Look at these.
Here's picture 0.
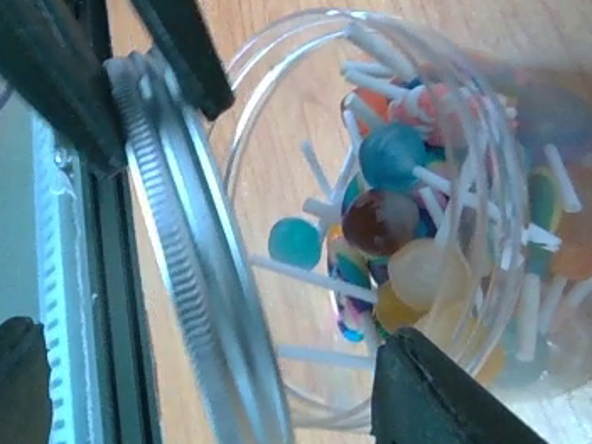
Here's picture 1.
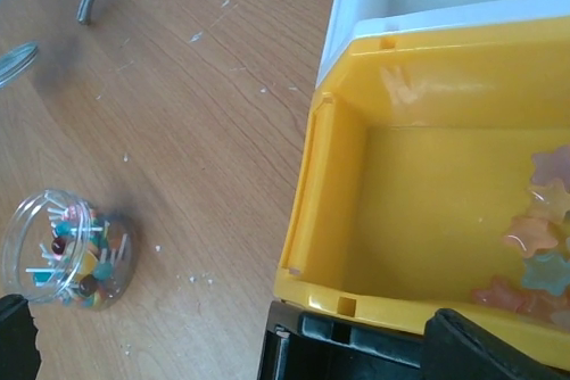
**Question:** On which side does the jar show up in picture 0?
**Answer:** right

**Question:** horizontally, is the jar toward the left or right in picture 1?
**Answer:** left

